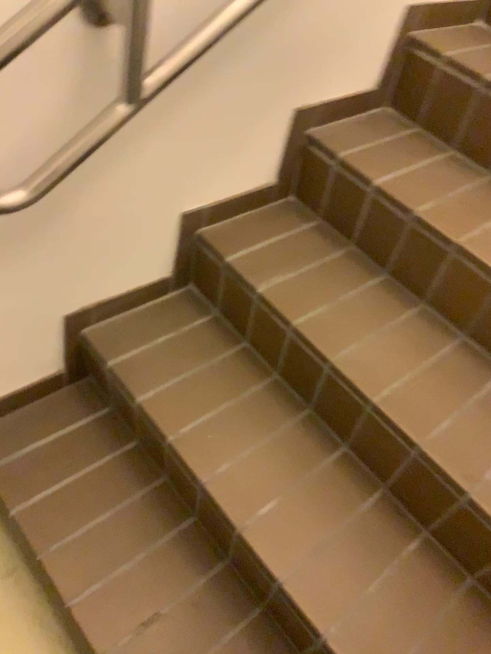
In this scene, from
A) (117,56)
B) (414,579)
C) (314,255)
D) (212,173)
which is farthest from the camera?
(314,255)

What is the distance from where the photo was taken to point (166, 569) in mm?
1058

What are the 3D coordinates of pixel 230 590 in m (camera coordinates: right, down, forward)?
(-0.03, 0.52, 1.05)

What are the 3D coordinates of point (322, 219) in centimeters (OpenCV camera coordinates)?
(18, -24, 130)

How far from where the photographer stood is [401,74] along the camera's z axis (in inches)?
51.3

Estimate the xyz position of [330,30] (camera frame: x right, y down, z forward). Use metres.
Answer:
(0.16, -0.55, 1.04)

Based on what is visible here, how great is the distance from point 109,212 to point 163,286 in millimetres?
300

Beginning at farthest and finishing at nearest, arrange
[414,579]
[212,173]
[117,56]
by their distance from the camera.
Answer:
[212,173], [414,579], [117,56]

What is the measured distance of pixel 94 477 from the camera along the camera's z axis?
1.15m

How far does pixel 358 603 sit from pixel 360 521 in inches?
5.8

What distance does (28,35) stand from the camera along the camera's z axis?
0.65 metres

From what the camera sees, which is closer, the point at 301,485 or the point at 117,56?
the point at 117,56

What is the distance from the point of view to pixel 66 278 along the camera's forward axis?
105 cm

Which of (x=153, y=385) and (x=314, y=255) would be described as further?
(x=314, y=255)

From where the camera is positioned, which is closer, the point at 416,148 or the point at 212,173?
the point at 212,173

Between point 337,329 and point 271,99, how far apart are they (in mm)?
476

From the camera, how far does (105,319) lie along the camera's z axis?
1.21 m

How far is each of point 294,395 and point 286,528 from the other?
0.96 feet

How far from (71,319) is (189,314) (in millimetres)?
275

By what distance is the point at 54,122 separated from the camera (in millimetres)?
805

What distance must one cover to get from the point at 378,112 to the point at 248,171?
40 centimetres

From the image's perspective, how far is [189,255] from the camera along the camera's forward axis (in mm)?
1234

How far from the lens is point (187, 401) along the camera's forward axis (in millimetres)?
1116
